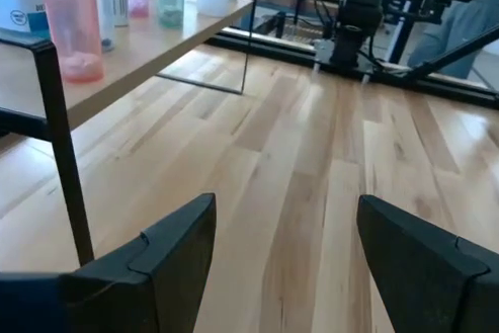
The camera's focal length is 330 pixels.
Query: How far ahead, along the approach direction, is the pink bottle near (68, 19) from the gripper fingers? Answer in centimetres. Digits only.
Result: 7.7
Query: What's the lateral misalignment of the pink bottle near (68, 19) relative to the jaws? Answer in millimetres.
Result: left by 107
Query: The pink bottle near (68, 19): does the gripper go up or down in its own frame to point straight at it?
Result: up
